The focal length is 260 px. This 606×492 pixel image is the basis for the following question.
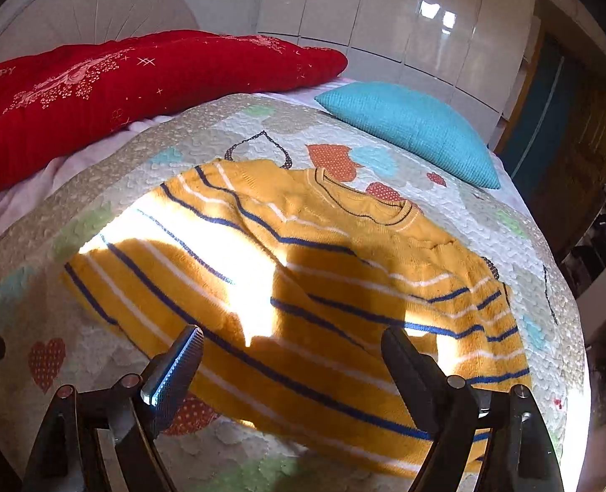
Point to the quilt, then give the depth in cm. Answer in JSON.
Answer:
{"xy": [87, 370], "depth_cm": 12.1}

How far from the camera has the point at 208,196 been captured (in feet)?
0.75

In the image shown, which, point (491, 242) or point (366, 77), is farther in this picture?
point (366, 77)

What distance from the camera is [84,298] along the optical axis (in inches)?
5.45

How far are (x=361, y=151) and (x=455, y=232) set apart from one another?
0.22 metres

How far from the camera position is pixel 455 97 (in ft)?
4.73

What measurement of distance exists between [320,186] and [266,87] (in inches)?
20.24

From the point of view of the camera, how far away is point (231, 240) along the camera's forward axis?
0.19 m

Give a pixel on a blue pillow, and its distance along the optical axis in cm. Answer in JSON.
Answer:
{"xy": [405, 128], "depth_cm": 45.9}

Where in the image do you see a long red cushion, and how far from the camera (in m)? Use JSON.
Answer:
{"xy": [129, 82], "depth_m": 0.320}

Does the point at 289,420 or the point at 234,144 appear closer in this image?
the point at 289,420

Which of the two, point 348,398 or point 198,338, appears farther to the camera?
point 348,398

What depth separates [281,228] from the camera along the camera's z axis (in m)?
0.22

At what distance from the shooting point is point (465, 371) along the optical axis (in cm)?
14.0

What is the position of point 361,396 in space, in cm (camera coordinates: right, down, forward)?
(3.5, 8.7, 12.9)

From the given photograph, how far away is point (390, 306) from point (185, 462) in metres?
0.17

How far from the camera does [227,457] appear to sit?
111 millimetres

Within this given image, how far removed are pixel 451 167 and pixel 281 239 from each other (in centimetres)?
45.0

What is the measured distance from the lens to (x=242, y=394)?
13.0 centimetres

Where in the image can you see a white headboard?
(87, 11)

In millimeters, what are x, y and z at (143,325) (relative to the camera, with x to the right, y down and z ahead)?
(-103, 51, 137)
